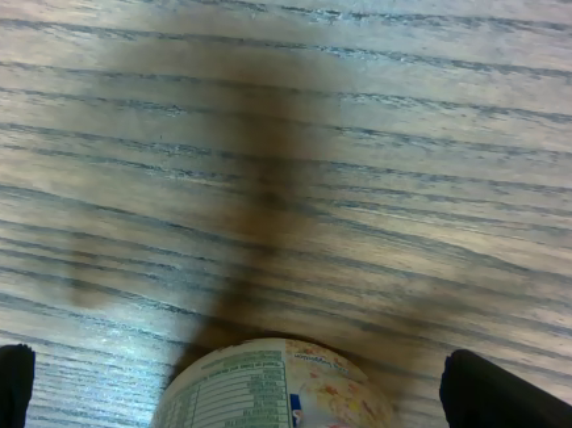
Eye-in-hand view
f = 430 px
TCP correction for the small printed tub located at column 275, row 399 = Right: 0.008 meters / down: 0.001 meters.
